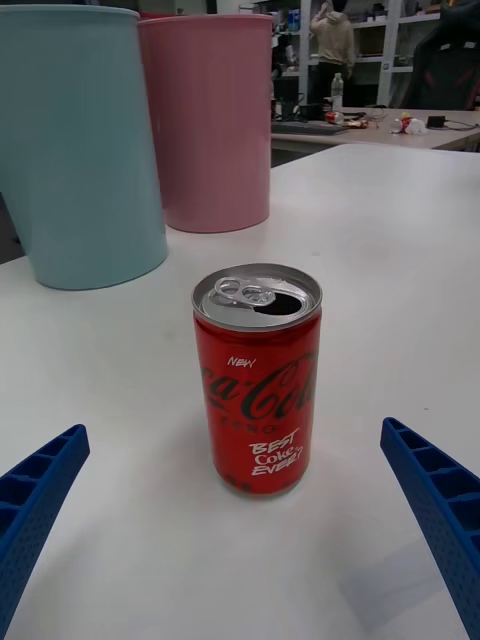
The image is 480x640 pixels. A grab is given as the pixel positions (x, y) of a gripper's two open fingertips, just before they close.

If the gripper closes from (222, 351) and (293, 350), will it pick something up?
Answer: No

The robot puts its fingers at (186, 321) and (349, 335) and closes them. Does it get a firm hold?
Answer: Yes

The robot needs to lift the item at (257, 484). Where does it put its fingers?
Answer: [[174, 353], [342, 348]]

